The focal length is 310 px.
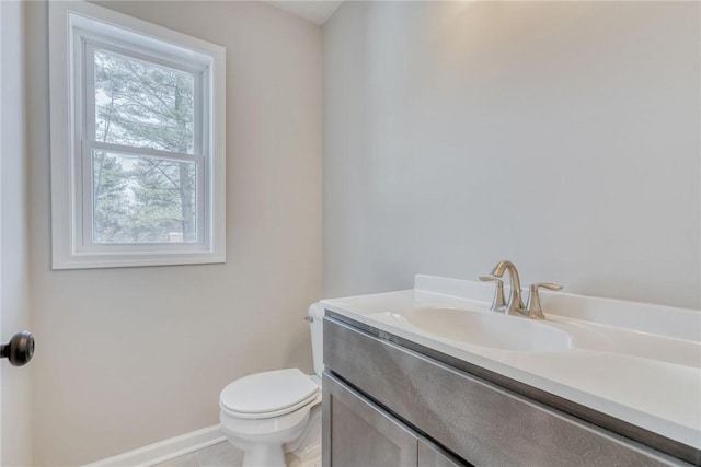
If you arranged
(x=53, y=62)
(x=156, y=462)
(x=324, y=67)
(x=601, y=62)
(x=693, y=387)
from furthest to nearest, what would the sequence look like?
1. (x=324, y=67)
2. (x=156, y=462)
3. (x=53, y=62)
4. (x=601, y=62)
5. (x=693, y=387)

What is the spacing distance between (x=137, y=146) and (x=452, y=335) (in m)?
1.74

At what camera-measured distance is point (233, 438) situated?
4.27 feet

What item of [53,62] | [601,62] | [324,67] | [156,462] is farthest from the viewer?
[324,67]

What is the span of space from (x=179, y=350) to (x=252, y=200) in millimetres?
900

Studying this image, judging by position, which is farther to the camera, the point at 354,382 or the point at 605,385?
the point at 354,382

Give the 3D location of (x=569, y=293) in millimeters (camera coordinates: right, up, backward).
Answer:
(649, -179, -933)

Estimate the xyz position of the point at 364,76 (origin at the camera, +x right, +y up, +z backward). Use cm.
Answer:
(7, 86, -171)

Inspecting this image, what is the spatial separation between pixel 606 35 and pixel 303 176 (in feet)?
5.12

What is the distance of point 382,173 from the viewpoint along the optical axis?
5.19 feet

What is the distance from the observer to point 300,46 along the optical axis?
201 cm

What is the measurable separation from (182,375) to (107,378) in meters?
0.32

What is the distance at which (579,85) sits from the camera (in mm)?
899

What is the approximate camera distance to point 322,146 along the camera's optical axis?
2.09 metres

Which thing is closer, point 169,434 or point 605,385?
point 605,385

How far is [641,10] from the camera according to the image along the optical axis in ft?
2.59

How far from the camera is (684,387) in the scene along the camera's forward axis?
0.50 m

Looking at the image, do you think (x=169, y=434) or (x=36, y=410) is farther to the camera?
(x=169, y=434)

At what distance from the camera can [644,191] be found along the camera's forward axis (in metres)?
0.79

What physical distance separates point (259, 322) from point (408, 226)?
3.56 feet

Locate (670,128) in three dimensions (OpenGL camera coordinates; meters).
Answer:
(0.77, 0.25, -0.75)

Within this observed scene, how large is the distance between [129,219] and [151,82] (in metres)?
0.74

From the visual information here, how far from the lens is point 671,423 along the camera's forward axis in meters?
0.40
